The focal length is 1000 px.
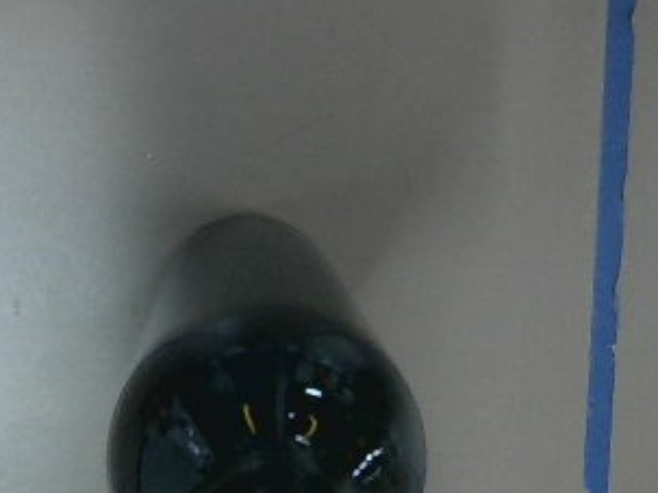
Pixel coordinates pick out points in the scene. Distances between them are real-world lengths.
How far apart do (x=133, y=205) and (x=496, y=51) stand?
0.137 m

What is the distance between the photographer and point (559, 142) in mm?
370

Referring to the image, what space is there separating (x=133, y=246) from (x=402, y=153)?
10.2cm

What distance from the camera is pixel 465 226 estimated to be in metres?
0.372

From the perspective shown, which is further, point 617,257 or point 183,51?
point 617,257

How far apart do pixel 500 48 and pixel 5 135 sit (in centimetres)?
17.5

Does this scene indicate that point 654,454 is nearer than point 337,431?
No

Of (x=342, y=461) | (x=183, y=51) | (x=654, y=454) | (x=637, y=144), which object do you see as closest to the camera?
(x=342, y=461)

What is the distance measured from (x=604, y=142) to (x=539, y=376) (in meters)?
0.089

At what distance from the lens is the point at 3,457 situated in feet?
1.215

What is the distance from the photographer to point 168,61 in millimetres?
349

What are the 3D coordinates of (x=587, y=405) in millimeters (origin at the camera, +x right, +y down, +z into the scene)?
(97, 60, 391)

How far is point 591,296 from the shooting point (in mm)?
383

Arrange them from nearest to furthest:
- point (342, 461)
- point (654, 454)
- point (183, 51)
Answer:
point (342, 461) → point (183, 51) → point (654, 454)

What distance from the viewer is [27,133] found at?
34.8 centimetres

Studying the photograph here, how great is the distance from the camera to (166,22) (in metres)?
0.347

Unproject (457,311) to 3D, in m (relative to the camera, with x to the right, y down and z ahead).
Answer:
(0.047, 0.024, 0.379)

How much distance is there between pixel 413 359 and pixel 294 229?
68mm

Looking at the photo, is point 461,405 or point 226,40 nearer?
point 226,40

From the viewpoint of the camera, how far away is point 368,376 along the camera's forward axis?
21.4 cm

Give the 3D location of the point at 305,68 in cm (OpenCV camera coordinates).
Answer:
(-0.9, -6.2, 35.5)

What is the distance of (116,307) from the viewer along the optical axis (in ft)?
1.194

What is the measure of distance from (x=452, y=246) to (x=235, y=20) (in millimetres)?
112
